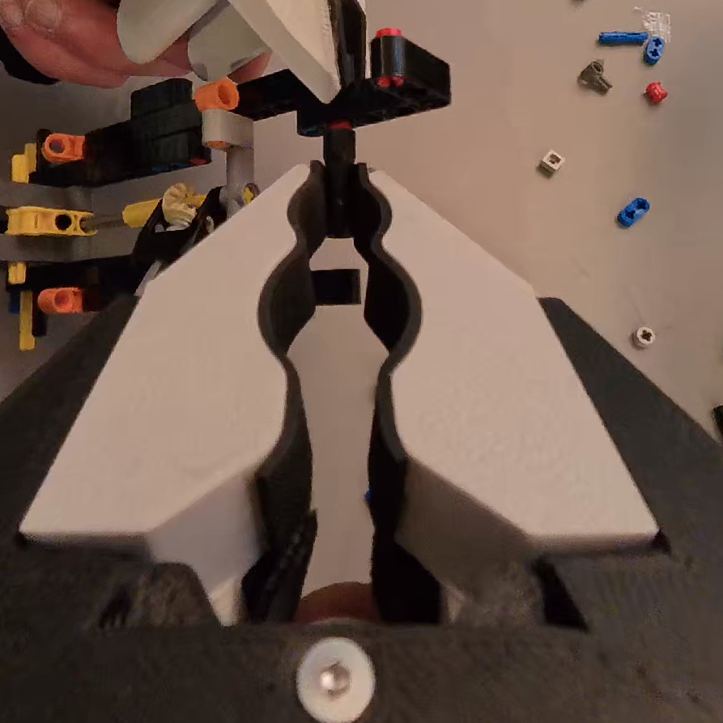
Need depth of the point at (298, 465) from the camera. Give it in m. Just the number.
0.080

Need depth of the point at (94, 695) from the camera. Give it in m. Just the number.
0.054

Need depth of the point at (213, 131) from the camera. Give it in m. Just the number.
0.154

Need depth of the point at (332, 394) from the camera. Give it in m. Just the number.
0.253

Need depth of the point at (610, 689) from the camera. Give it in m. Just the number.
0.056

Need depth of the point at (626, 659) from the camera. Give it in m. Just the number.
0.058

So is the point at (579, 468) further from the camera than 0.12 m, would you say? Answer yes or no.
No

How much distance lies between the point at (213, 131) and the point at (626, 659), point to point? Give it in m. Just the number.
0.139

